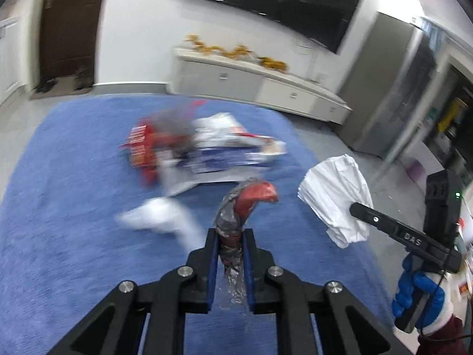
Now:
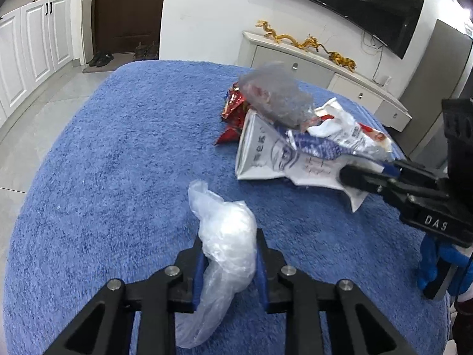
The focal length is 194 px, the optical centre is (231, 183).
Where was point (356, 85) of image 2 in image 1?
[288, 86]
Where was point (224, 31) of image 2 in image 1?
[157, 49]
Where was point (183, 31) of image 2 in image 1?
[119, 52]
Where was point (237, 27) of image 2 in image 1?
[167, 43]
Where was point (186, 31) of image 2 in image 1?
[121, 52]
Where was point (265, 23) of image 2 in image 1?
[195, 37]
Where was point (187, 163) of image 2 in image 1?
[87, 193]
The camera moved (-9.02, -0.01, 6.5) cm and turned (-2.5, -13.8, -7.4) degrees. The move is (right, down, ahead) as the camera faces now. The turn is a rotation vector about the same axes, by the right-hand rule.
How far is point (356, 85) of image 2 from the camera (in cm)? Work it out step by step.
Same point in image 1: (288, 86)
Lens distortion: too large to triangulate
Depth ≈ 110.3 cm
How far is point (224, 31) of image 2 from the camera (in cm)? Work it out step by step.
Same point in image 1: (157, 49)
Lens distortion: too large to triangulate
Depth ≈ 105.9 cm
